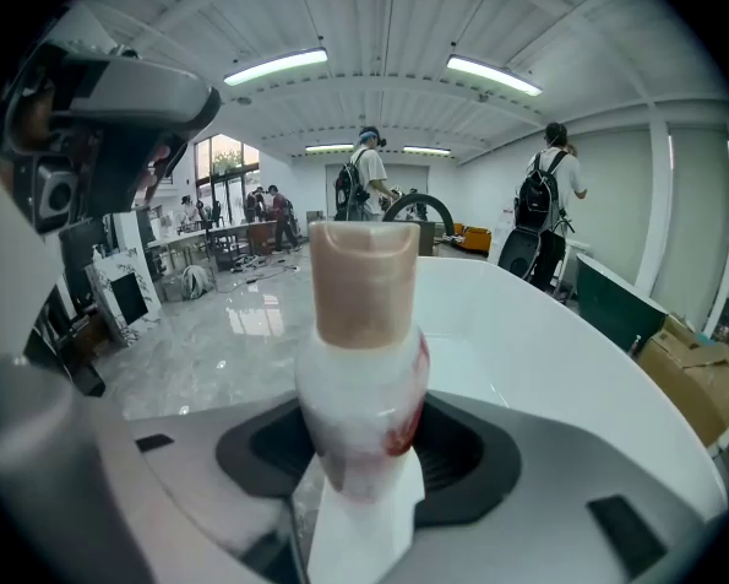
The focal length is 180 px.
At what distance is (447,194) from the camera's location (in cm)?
568.2

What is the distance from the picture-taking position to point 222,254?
2985mm

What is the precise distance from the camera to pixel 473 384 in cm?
71.2

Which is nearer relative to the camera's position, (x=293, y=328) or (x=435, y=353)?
(x=435, y=353)

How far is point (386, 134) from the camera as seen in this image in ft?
12.621

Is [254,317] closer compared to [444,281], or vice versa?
[444,281]

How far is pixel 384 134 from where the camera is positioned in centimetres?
384.8

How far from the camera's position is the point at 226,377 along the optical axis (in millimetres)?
887

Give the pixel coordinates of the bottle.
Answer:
(359, 384)

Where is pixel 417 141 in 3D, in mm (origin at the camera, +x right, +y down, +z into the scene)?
(1397, -4016, 4087)

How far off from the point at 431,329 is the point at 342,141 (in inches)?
215.49

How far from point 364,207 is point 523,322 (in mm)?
1547

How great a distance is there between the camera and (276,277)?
8.449 ft

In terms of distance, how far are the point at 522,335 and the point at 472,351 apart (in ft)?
1.082

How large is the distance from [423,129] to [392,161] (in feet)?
6.938

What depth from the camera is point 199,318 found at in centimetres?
146.2

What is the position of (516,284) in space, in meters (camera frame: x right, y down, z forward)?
(0.710, -0.042, 0.724)

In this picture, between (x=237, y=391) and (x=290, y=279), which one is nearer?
(x=237, y=391)
